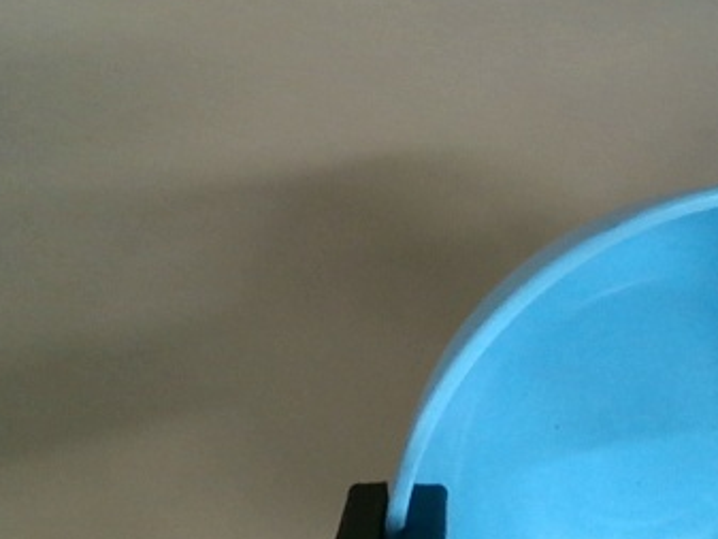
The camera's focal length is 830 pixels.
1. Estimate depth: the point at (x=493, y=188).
About 26.5 cm.
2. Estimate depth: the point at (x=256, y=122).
About 24.9 cm.
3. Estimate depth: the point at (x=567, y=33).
About 24.8 cm.
